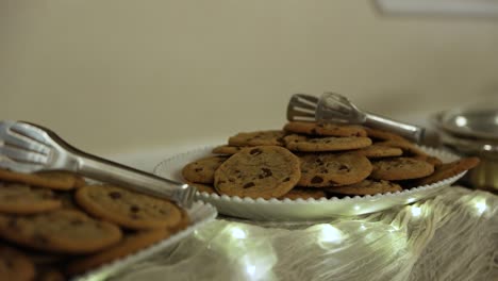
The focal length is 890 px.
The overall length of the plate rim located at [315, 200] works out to 30 cm.
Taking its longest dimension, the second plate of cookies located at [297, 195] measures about 29 cm.
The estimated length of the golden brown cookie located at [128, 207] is 9 cm.
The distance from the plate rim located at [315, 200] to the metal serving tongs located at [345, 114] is 23 cm.
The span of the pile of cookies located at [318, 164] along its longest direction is 29 cm.
